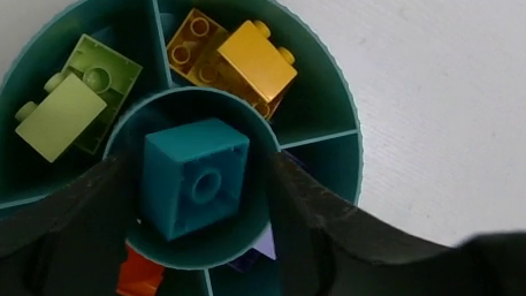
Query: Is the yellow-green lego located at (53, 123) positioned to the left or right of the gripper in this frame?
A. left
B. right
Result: A.
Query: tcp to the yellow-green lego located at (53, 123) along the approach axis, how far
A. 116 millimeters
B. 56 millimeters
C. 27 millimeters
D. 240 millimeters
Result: C.
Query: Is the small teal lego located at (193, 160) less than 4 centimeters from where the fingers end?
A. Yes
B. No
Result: A.
